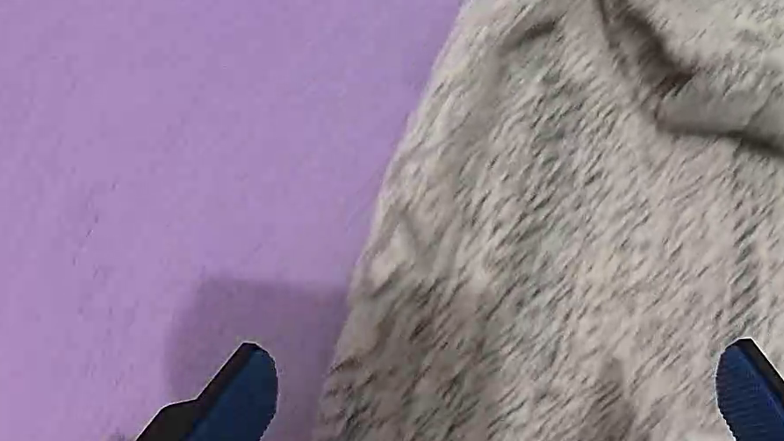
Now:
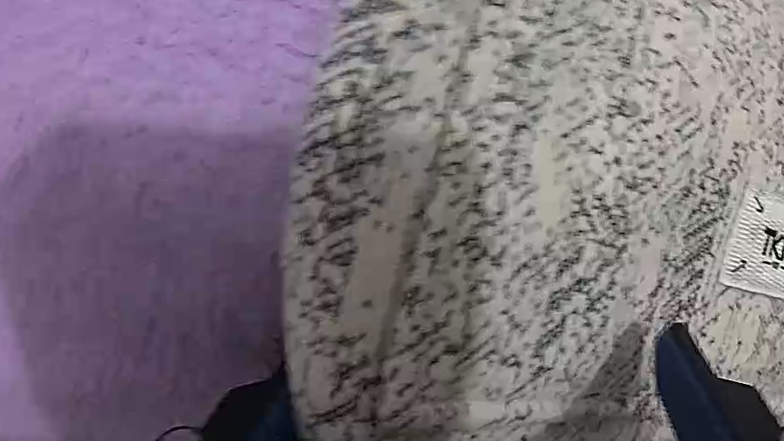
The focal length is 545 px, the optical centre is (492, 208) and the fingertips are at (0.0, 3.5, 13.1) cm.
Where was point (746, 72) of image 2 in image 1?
[673, 339]
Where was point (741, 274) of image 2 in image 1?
out of view
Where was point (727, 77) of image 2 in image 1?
[650, 350]
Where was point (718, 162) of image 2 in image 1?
[639, 417]
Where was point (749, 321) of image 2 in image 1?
out of view
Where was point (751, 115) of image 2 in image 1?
[675, 374]
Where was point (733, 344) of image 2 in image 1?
out of view
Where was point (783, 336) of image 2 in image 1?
out of view
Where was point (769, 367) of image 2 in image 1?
out of view
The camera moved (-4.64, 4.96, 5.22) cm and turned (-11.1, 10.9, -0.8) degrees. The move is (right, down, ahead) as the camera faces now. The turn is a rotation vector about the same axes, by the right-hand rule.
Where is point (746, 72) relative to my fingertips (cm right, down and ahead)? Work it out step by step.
Same point in image 1: (673, 339)
Lens distortion: too large to triangulate
Depth ~ 14.3 cm
Right of the camera ~ 7.4 cm
Down from the camera ~ -4.0 cm
From the fingertips = (right, down, depth) - fingertips = (7.4, -4.0, 14.3) - (0.0, 3.5, 13.1) = (7.4, -7.5, 1.2) cm
Between the fingers? no
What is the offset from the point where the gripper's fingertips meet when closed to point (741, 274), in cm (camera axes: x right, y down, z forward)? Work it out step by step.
Same point in image 1: out of view, so can't triangulate
Depth ~ 14.4 cm
Right of the camera ~ 7.2 cm
Down from the camera ~ 1.9 cm
From the fingertips = (right, down, depth) - fingertips = (7.2, 1.9, 14.4) - (0.0, 3.5, 13.1) = (7.2, -1.6, 1.3) cm
Between the fingers? no
